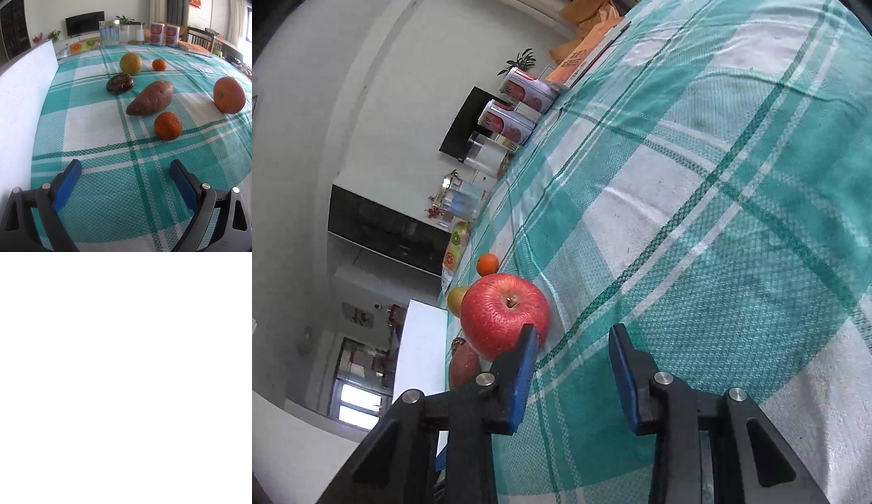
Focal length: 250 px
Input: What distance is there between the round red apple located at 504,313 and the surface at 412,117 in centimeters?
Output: They're about 311.9 cm apart.
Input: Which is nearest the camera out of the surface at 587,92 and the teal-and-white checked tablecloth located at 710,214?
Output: The teal-and-white checked tablecloth located at 710,214 is in front.
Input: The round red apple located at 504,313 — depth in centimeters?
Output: Approximately 15.3 cm.
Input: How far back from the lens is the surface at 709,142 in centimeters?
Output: 11.9 cm.
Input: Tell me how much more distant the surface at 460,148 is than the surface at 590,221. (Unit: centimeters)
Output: About 243.3 cm.
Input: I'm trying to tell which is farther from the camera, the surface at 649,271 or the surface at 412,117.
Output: It would be the surface at 412,117.
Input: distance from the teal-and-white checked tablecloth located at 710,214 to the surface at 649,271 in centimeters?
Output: Straight line: 4.4 cm.
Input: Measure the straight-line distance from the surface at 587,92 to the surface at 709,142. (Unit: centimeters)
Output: About 27.7 cm.
